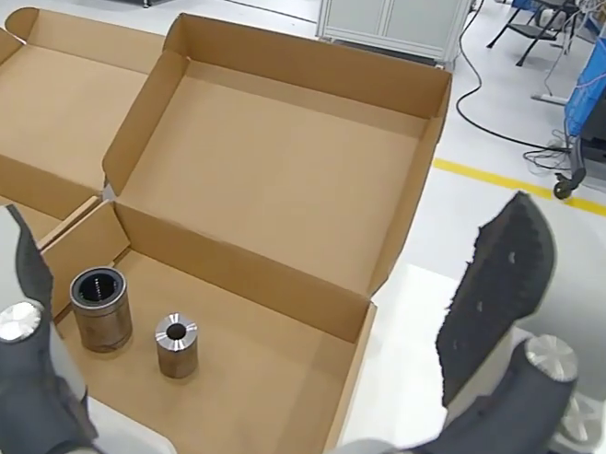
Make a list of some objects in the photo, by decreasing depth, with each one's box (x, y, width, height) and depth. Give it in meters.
metal cylinder: [155, 313, 43, 66], 0.402 m
metal cylinder: [70, 267, 63, 86], 0.387 m

